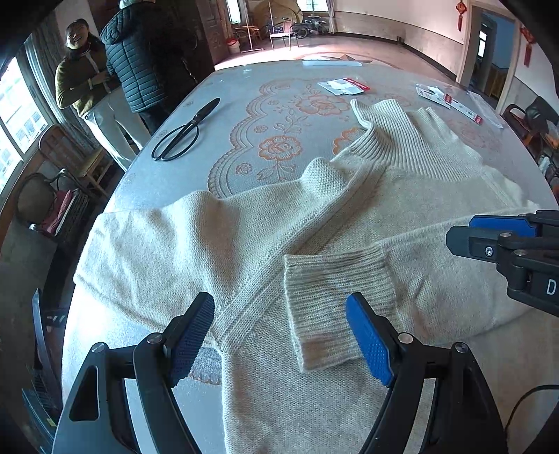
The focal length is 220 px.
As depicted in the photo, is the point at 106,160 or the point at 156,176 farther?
the point at 106,160

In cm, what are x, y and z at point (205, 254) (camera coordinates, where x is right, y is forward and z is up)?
(-6.3, 17.7, -1.4)

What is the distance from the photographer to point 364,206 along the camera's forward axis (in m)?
0.194

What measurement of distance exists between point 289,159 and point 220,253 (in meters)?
0.142

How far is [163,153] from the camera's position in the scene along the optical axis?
0.292 meters

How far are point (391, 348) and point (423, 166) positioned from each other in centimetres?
23.9

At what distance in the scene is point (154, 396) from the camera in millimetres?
42

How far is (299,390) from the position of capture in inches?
5.00

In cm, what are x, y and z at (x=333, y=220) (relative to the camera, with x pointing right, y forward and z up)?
(4.7, 18.5, 1.5)

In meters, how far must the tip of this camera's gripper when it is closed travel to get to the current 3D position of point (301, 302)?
0.029

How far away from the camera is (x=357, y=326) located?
9.5cm

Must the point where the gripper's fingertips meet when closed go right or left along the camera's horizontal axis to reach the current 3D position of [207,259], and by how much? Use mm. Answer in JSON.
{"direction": "left", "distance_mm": 61}

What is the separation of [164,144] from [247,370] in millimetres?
366

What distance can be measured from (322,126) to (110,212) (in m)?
0.347

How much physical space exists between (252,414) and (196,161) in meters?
0.298

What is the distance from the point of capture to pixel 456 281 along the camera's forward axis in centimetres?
14.0

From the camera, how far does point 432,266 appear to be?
0.153 m

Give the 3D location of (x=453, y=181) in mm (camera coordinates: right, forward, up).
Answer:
(219, 199, 72)

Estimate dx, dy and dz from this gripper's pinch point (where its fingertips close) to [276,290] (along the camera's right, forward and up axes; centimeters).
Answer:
(-0.2, 3.3, -0.6)

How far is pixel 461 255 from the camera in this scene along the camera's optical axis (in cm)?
9.8

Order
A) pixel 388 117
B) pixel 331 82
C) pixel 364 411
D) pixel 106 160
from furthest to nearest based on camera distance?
pixel 106 160 > pixel 331 82 > pixel 388 117 > pixel 364 411

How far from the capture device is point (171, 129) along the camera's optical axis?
0.343m

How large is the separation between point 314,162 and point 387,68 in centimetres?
55.4

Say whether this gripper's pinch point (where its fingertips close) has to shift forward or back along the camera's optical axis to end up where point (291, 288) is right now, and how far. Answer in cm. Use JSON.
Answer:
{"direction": "forward", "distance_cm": 2.4}

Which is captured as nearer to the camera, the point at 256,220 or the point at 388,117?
the point at 256,220

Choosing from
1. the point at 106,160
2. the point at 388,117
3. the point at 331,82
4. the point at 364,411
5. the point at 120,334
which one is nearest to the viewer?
the point at 364,411

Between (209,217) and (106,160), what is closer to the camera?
(209,217)
